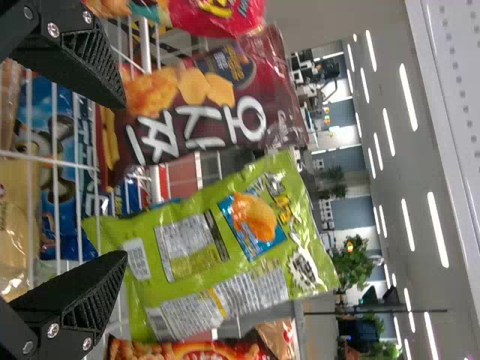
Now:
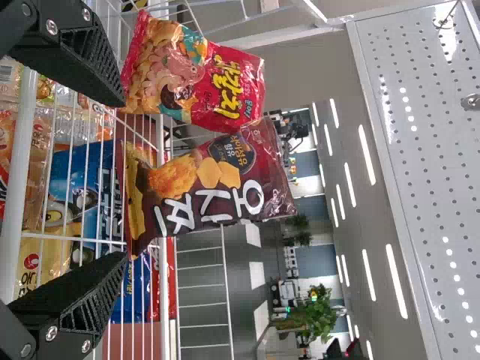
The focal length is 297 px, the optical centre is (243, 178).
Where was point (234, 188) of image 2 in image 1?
[226, 106]
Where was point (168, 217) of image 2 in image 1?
[144, 139]
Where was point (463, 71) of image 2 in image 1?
out of view
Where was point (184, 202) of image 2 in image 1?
[164, 122]
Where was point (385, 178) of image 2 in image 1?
[423, 76]
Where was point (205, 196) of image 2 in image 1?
[189, 115]
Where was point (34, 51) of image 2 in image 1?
on the gripper
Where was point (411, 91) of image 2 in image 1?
out of view
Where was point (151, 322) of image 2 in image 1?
hidden
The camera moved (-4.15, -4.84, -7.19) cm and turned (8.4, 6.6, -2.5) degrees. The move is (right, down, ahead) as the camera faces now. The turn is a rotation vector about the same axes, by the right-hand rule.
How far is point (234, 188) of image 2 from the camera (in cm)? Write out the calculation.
In image 1: (226, 106)
Lens distortion: small
Without the rotation = (226, 106) rotated by (-8.4, -6.6, 2.5) degrees = (194, 149)
Shift in x = 194 − 234 = -40 px
Pixels from centre = 194 − 243 = -49 px
Depth = (focal length × move right − pixels from centre × move ahead) ÷ shift = (297 × (-4.15) − (-49) × (-7.19)) ÷ (-40) = (-1232.55 − 352.31) ÷ (-40) = -1584.86 ÷ (-40) = 39.6 cm
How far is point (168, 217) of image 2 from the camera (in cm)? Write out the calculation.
In image 1: (144, 139)
Lens distortion: small
Without the rotation = (144, 139) rotated by (-8.4, -6.6, 2.5) degrees = (106, 177)
Shift in x = 106 − 168 = -62 px
Pixels from centre = 106 − 243 = -137 px
Depth = (focal length × move right − pixels from centre × move ahead) ÷ shift = (297 × (-4.15) − (-137) × (-7.19)) ÷ (-62) = (-1232.55 − 985.03) ÷ (-62) = -2217.58 ÷ (-62) = 35.8 cm
